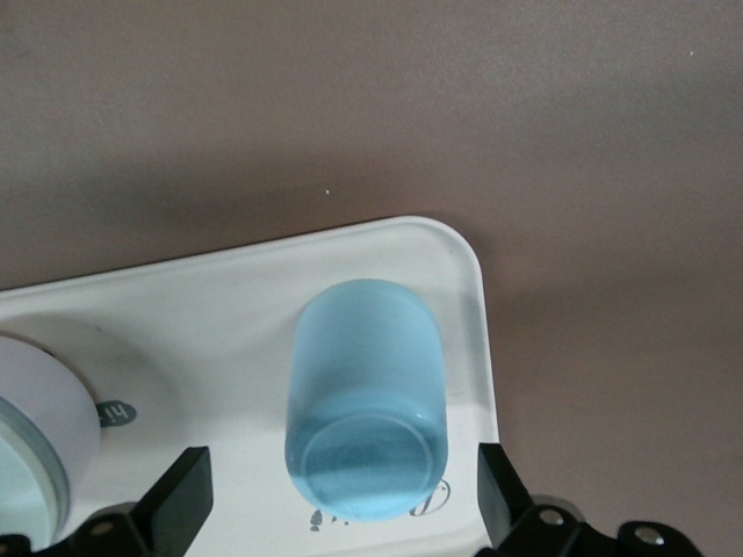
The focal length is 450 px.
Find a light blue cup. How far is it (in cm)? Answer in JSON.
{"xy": [369, 399], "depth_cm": 14.9}
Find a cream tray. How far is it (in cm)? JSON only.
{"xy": [231, 312], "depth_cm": 22.4}
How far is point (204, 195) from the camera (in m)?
0.205
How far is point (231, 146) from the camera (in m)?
0.198
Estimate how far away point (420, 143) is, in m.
0.201
